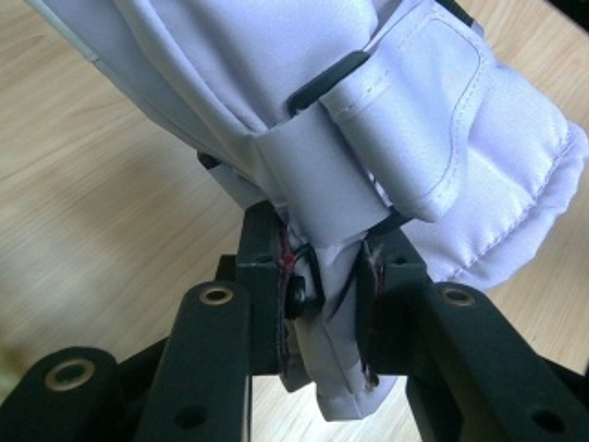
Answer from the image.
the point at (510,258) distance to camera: 4.0 in
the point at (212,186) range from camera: 9.5 in
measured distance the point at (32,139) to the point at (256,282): 8.3 in
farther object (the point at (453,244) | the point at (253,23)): the point at (453,244)
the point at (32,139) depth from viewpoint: 8.7 in
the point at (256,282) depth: 3.0 in
